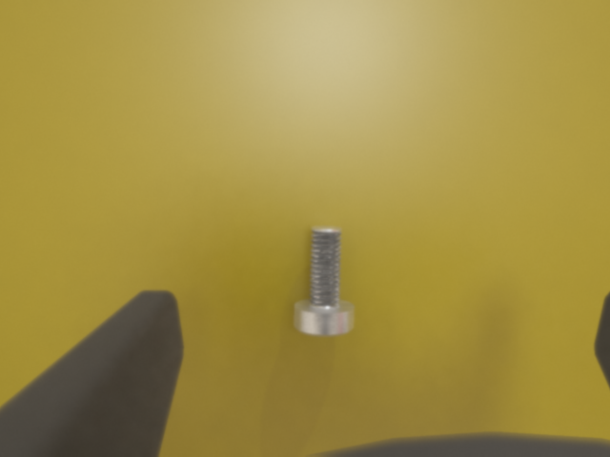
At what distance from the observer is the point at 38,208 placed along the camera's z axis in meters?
0.151

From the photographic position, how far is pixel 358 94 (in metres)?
0.150

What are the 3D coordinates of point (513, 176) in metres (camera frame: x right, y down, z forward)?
(0.056, -0.014, 0.155)

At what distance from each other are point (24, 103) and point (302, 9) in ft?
0.237

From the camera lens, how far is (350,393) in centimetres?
16.1

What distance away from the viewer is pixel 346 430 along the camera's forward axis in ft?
0.533

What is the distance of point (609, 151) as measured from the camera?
155 millimetres

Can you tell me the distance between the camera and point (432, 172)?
6.06 inches

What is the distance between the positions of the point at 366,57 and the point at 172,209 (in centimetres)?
6.3

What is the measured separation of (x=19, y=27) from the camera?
14.5cm

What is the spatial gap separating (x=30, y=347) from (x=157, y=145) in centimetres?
6.2

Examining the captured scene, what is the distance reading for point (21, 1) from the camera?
14.4 centimetres

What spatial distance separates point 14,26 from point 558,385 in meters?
0.170

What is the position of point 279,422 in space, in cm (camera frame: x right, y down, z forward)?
(-0.7, 5.3, 16.1)
